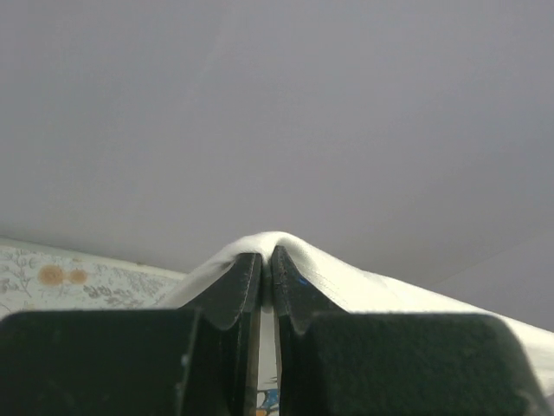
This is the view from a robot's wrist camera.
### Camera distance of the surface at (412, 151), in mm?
547 millimetres.

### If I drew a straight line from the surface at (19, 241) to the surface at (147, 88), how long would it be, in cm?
39.3 centimetres.

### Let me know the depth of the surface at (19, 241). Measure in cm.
58.6 centimetres.

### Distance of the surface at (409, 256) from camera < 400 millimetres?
No.

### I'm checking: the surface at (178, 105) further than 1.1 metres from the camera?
No.

